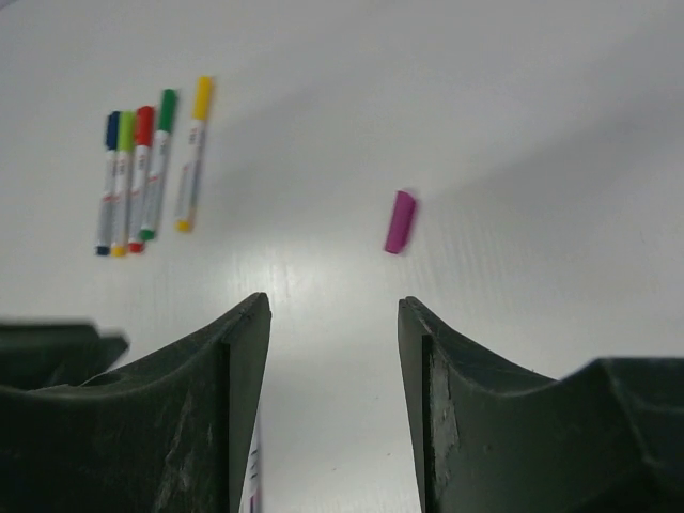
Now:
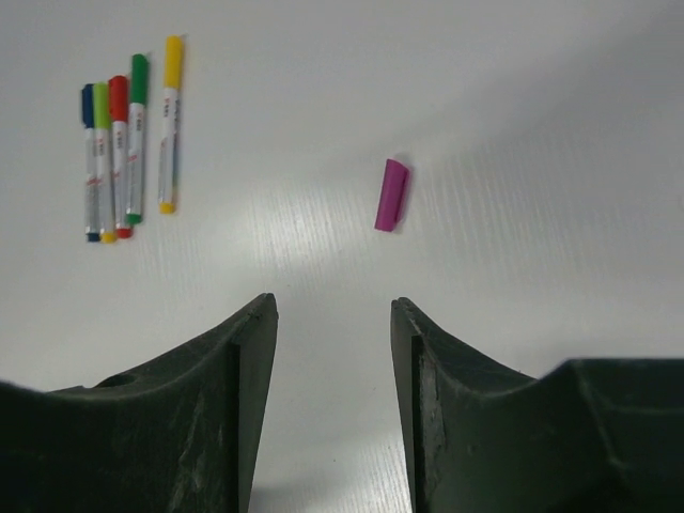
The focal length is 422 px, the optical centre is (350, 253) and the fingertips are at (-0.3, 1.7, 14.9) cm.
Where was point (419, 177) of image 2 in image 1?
[425, 208]
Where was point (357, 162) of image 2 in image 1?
[370, 195]
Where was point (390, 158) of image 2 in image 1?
[400, 190]
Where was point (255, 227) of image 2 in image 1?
[269, 247]
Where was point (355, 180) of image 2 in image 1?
[367, 209]
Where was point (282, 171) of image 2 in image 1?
[299, 199]
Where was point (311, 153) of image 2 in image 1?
[327, 184]
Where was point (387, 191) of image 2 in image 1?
[396, 217]
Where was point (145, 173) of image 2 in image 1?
[164, 193]
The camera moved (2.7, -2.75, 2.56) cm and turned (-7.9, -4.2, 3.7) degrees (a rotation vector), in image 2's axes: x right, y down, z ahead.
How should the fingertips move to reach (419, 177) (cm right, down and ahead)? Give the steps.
Same point in image 1: (425, 208)
Lens distortion: small
Corrected for the turn = (425, 208) rotated by (7.9, 4.2, -3.7) degrees = (455, 141)
Shift in x = 455 − 419 = 36 px
Pixels from centre = 455 − 350 = 105 px
Depth = (focal length × move right − pixels from centre × move ahead) / shift = (422 × 2.7 − 105 × 2.56) / 36 = (1139.4 − 268.8) / 36 = 870.6 / 36 = 24.2 cm
Right of the camera = (x − centre x) × depth / focal length = (419 − 350) × 24.2 / 422 = 4.0 cm
Down from the camera = (y − centre y) × depth / focal length = (177 − 253) × 24.2 / 422 = -4.4 cm
From the fingertips = (right, down, depth) − fingertips = (4.0, -4.4, 24.2) − (-0.3, 1.7, 14.9) = (4.3, -6.1, 9.3) cm
Between the fingers? no
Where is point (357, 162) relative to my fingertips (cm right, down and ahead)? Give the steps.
Same point in image 1: (370, 195)
Lens distortion: small
Corrected for the turn = (370, 195) rotated by (7.9, 4.2, -3.7) degrees = (396, 131)
Shift in x = 396 − 357 = 39 px
Pixels from centre = 396 − 350 = 46 px
Depth = (focal length × move right − pixels from centre × move ahead) / shift = (422 × 2.7 − 46 × 2.56) / 39 = (1139.4 − 117.76) / 39 = 1021.64 / 39 = 26.2 cm
Right of the camera = (x − centre x) × depth / focal length = (357 − 350) × 26.2 / 422 = 0.4 cm
Down from the camera = (y − centre y) × depth / focal length = (162 − 253) × 26.2 / 422 = -5.6 cm
From the fingertips = (right, down, depth) − fingertips = (0.4, -5.6, 26.2) − (-0.3, 1.7, 14.9) = (0.7, -7.3, 11.3) cm
Between the fingers? no
